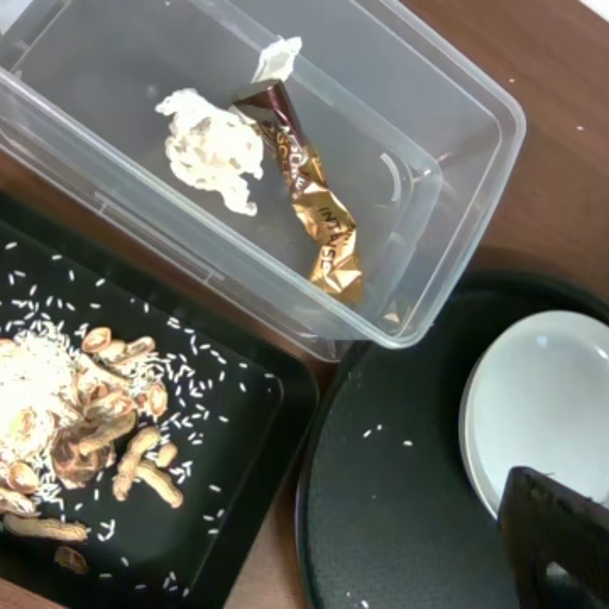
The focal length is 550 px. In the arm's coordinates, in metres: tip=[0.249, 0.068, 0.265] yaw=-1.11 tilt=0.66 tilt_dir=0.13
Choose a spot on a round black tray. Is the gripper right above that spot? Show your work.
Round black tray: pixel (396, 526)
Going straight down, the gripper lands at: (132, 422)
Gap right in the picture ~ 0.193 m
Gap up in the picture ~ -0.075 m
Picture right, in the arm's axes = (cos(yaw), sin(yaw)) = (cos(-1.11), sin(-1.11)) = (0.445, -0.896)
Picture up, in the arm's axes = (-sin(yaw), cos(yaw)) = (0.896, 0.445)
Move = gap right * picture right + gap up * picture up = 0.193 * (0.445, -0.896) + (-0.075) * (0.896, 0.445) = (0.019, -0.206) m
New position = tip + move = (0.249, 0.068) + (0.019, -0.206) = (0.268, -0.138) m
Length of the move = sqrt(0.019**2 + (-0.206)**2) = 0.207 m
Lined up (within 0.02 m)? 0.207 >= 0.02, so no
